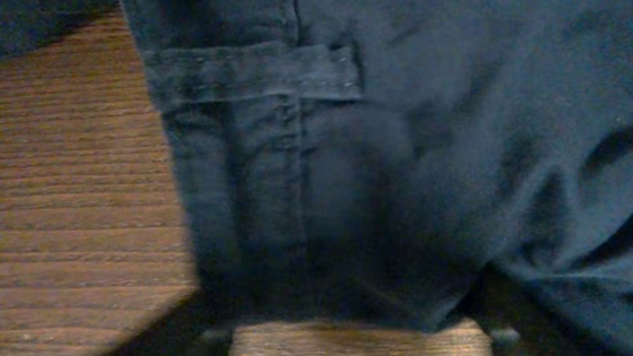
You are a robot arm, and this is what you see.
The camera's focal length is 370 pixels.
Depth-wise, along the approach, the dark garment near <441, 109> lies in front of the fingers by 1.6 inches.
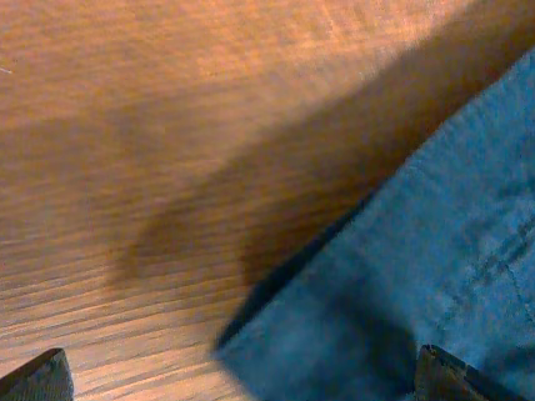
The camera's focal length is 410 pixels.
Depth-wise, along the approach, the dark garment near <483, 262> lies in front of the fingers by 1.6 inches.
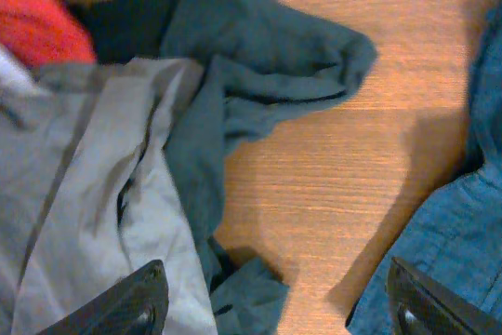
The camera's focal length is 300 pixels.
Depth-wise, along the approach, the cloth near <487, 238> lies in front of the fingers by 6.1 inches.
